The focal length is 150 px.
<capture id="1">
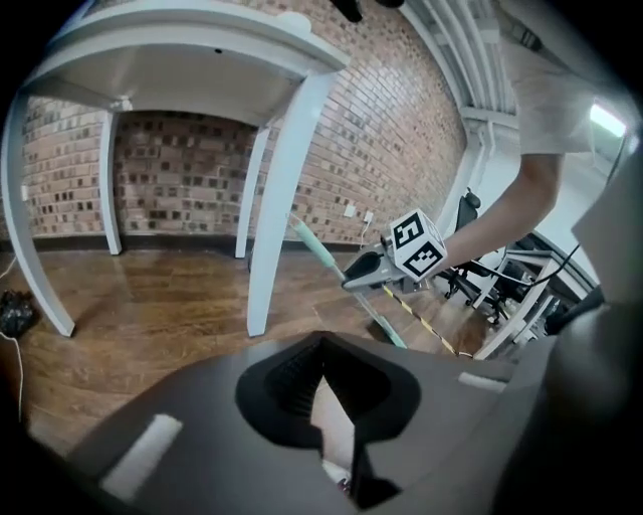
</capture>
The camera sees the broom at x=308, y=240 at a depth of 23.3 centimeters.
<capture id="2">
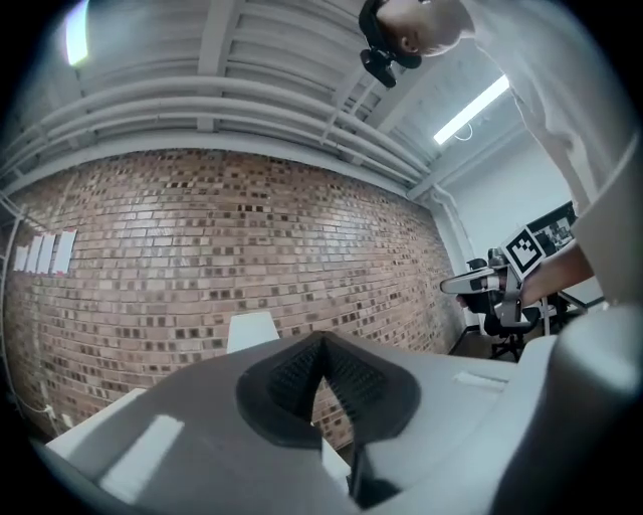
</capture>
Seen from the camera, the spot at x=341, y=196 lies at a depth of 138.1 centimeters.
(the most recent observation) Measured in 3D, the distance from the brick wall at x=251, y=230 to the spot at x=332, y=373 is 92.7 centimeters.
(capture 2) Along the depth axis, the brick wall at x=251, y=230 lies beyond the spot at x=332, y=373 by 78.5 centimeters.
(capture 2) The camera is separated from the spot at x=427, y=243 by 196.0 centimeters.
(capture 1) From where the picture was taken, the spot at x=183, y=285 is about 50.7 centimeters away.
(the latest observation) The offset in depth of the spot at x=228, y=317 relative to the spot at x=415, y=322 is -60.7 centimeters.
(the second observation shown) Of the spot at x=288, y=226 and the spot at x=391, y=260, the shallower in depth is the spot at x=288, y=226.
